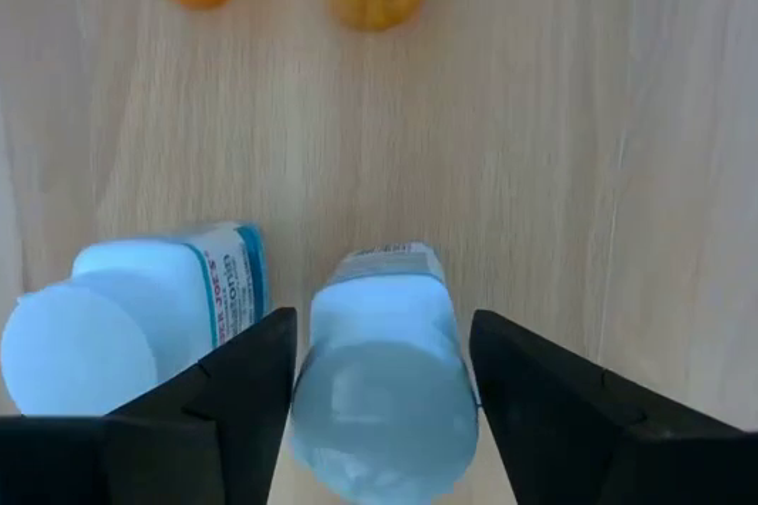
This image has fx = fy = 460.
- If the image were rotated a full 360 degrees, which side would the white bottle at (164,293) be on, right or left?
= left
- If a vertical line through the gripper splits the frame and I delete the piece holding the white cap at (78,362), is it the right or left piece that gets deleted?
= left
